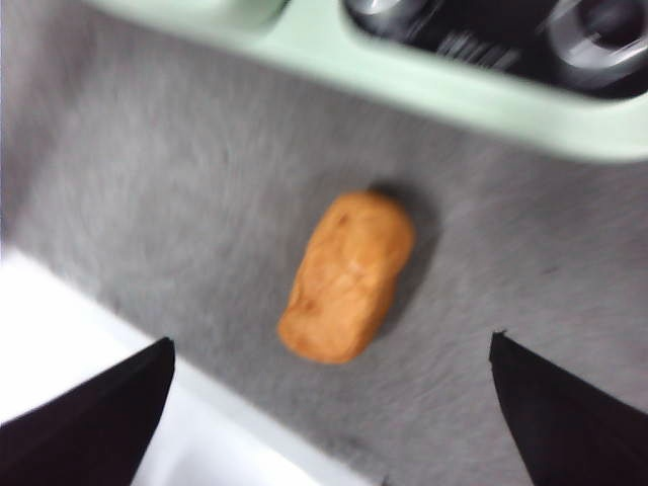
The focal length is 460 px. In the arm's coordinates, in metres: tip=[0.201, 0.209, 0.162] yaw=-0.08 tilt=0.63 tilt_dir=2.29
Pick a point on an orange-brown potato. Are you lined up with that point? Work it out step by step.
Orange-brown potato: pixel (360, 243)
Going straight down, the gripper lands at: (447, 310)
Offset right in the picture: about -0.029 m
Offset up in the picture: about 0.034 m
Picture right, in the arm's axes = (cos(yaw), sin(yaw)) = (cos(-0.08), sin(-0.08)) = (0.997, -0.080)
Picture up, in the arm's axes = (-sin(yaw), cos(yaw)) = (0.080, 0.997)
Move = offset right * picture right + offset up * picture up = -0.029 * (0.997, -0.080) + 0.034 * (0.080, 0.997) = (-0.026, 0.036) m
Target = tip + move = (0.201, 0.209) + (-0.026, 0.036) = (0.175, 0.245) m
Length of the move = sqrt((-0.026)^2 + 0.036^2) = 0.044 m
Lined up (within 0.02 m)? 0.044 >= 0.02, so no
